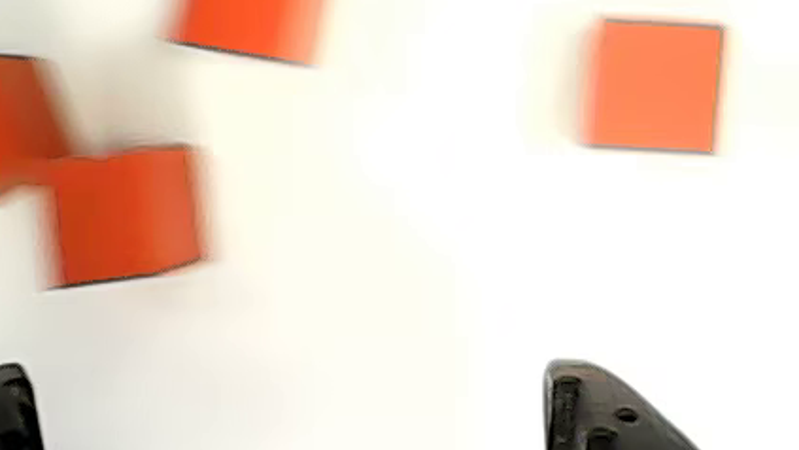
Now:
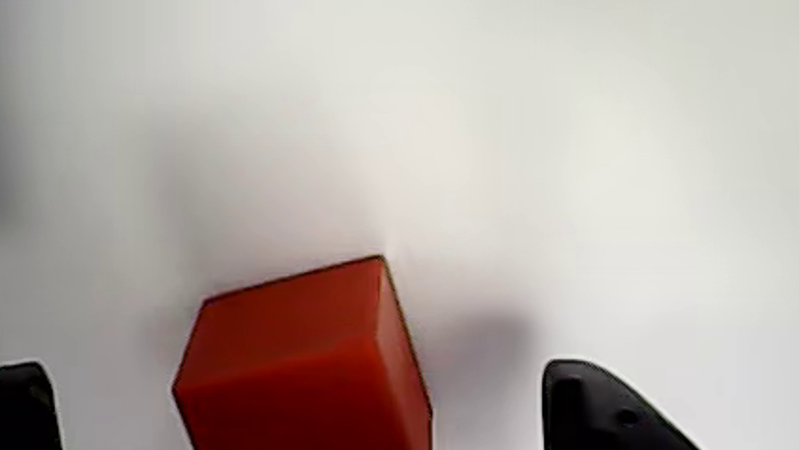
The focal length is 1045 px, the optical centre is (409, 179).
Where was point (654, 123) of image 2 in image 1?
out of view
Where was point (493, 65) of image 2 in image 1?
out of view
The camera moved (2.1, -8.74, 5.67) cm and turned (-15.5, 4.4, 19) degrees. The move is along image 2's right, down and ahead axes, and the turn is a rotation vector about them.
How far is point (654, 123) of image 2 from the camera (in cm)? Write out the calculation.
Match in image 1: out of view, so can't triangulate
Depth by eye: about 10.2 cm
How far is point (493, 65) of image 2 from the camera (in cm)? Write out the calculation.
Match in image 1: out of view, so can't triangulate
Depth by eye: about 10.1 cm
